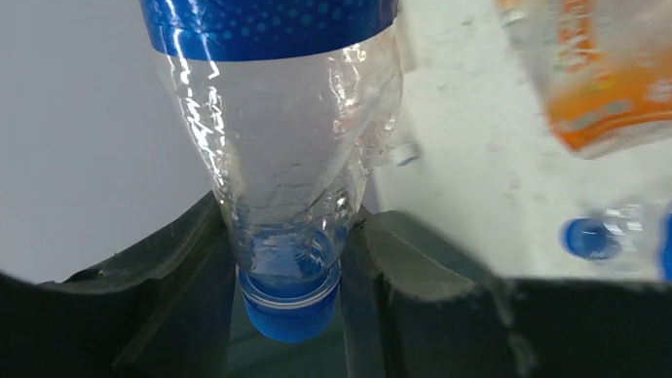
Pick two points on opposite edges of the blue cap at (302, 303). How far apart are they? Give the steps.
Physical size ≈ 2.6 cm
Opposite edges: (246, 307), (335, 301)
Size in the image = √((335 - 246)² + (307 - 301)²) = 89 px
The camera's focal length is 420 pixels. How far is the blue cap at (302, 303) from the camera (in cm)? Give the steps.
Depth = focal length × physical size / size in the image = 420 × 2.6 / 89 = 12.3 cm
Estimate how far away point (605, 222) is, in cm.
30.9
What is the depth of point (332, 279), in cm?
11.0
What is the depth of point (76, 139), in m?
0.650
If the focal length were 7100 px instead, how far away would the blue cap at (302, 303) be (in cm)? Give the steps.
Depth = focal length × physical size / size in the image = 7100 × 2.6 / 89 = 207.4 cm
